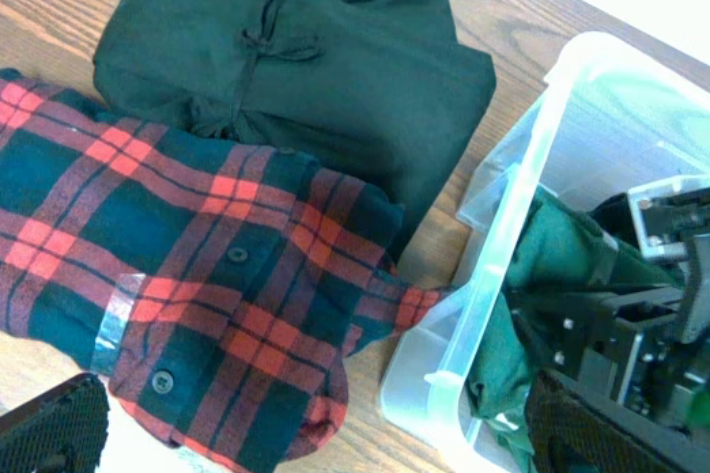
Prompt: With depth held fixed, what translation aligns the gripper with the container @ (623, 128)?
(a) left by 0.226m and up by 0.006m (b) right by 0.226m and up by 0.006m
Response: b

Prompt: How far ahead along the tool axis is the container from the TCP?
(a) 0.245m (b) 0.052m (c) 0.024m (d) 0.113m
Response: a

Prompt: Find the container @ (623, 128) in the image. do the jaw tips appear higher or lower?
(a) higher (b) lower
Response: b

